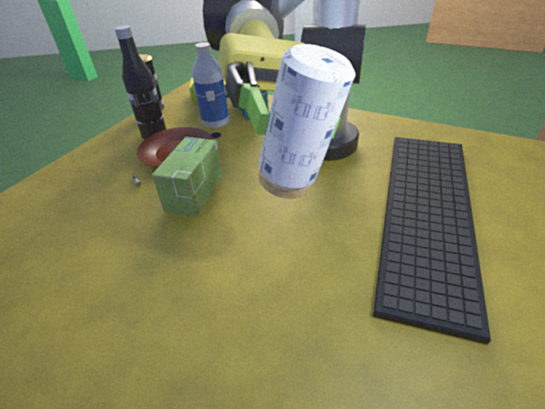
The box at <188, 176> and the jar at <302, 118> sit about 29 cm from each other.
The bottle at <209, 88> and the keyboard at <431, 244> sit about 55 cm from each other.
The point at <188, 303> and the point at <115, 98> sit about 255 cm from each other.
The point at <375, 79> and the point at <450, 117> sit about 70 cm from each other.
